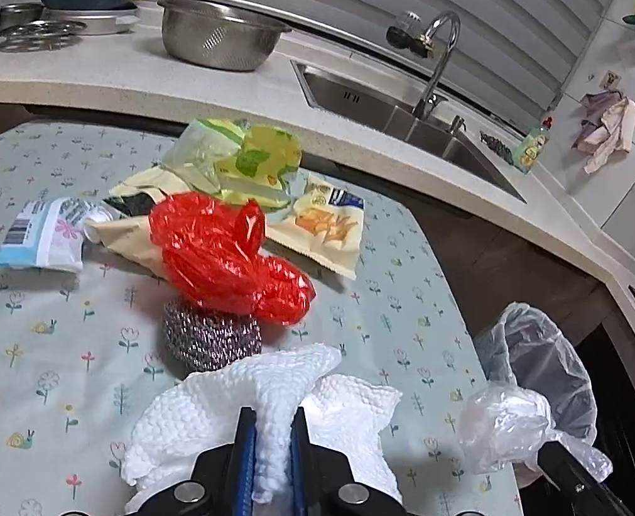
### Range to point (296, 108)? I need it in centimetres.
Roughly 62.7 cm from the viewpoint.

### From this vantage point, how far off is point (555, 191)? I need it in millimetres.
1162 mm, roughly.

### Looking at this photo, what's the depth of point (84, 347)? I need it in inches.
Estimated at 9.9 in.

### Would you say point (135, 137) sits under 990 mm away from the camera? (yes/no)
Yes

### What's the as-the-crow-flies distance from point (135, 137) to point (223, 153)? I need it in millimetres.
Around 254 mm, point to point.

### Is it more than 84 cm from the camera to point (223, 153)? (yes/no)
No

